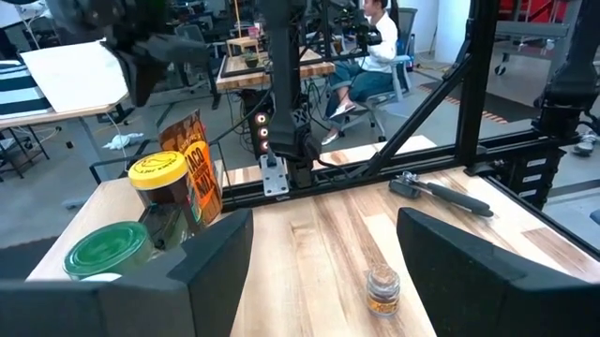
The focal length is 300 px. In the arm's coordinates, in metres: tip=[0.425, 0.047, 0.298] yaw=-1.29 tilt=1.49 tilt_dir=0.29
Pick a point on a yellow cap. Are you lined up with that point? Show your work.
Yellow cap: at (159, 168)
Spot straight below the gripper: below the image
Error right in the image ≈ -0.139 m
Error up in the image ≈ 0.146 m
Image right, in the arm's axes = (cos(yaw), sin(yaw)) = (cos(-1.29), sin(-1.29)) = (0.277, -0.961)
Image up, in the arm's axes = (-sin(yaw), cos(yaw)) = (0.961, 0.277)
Move = error right × image right + error up × image up = -0.139 × (0.277, -0.961) + 0.146 × (0.961, 0.277) = (0.102, 0.174) m
Goal = tip + move = (0.425, 0.047) + (0.102, 0.174) = (0.527, 0.221) m
Length of the move = √(0.102² + 0.174²) = 0.202 m
Lined up (within 0.02 m)? 0.202 ≥ 0.02, so no
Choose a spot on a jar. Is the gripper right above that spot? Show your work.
Jar: at (382, 279)
Spot straight below the gripper: below the image
Error right in the image ≈ 0.050 m
Error up in the image ≈ 0.188 m
Image right, in the arm's axes = (cos(yaw), sin(yaw)) = (cos(-1.29), sin(-1.29)) = (0.277, -0.961)
Image up, in the arm's axes = (-sin(yaw), cos(yaw)) = (0.961, 0.277)
Move = error right × image right + error up × image up = 0.050 × (0.277, -0.961) + 0.188 × (0.961, 0.277) = (0.195, 0.004) m
Goal = tip + move = (0.425, 0.047) + (0.195, 0.004) = (0.620, 0.051) m
Length of the move = √(0.195² + 0.004²) = 0.195 m
Lined up (within 0.02 m)? 0.195 ≥ 0.02, so no
